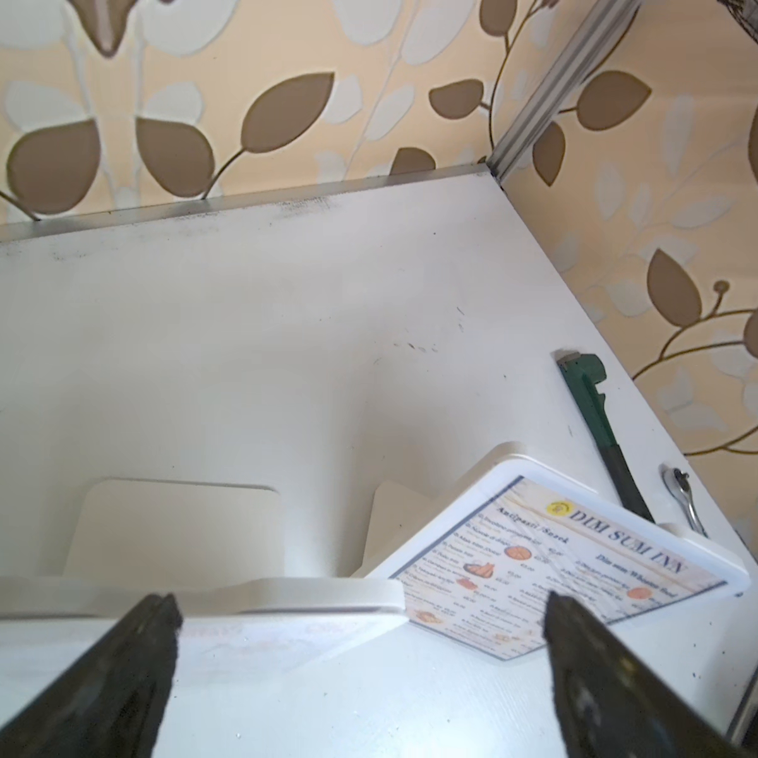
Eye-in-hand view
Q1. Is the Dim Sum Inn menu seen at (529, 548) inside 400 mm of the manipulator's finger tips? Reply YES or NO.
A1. YES

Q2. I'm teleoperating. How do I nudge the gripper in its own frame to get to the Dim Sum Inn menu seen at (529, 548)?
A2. right: 101 mm, down: 111 mm, forward: 119 mm

